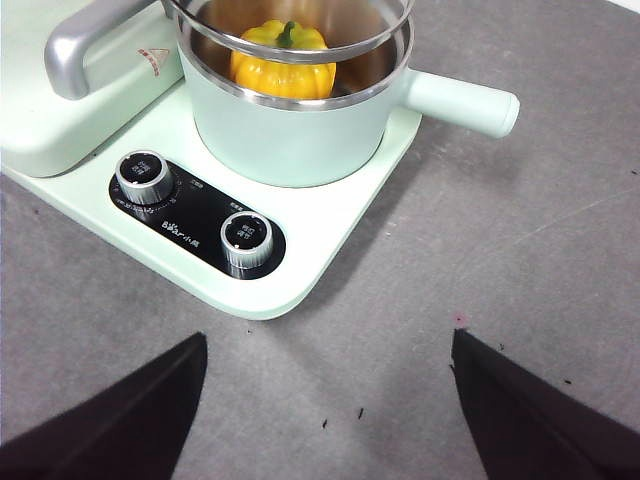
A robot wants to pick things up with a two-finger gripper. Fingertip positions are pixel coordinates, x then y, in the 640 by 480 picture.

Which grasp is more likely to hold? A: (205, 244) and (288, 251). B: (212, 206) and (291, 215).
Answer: A

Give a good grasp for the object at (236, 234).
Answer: [[205, 247], [287, 241]]

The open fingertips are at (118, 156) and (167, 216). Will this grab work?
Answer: Yes

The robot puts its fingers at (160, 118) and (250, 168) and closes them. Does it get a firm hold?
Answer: No

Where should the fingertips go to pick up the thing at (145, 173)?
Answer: [[102, 155], [195, 211]]

